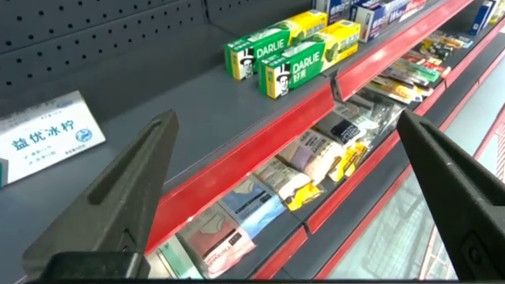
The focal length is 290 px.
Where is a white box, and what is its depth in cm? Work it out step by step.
Location: (41, 140)
Endpoints: (23, 111), (47, 167)
Size in the image = √((47 − 23)² + (167 − 111)²) = 61 px
True size ≈ 6.3 cm
Depth = focal length × true size ÷ size in the image = 290 × 6.3 ÷ 61 = 30.0 cm
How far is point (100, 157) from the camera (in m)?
0.33
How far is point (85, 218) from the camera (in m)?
0.08
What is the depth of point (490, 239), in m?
0.08
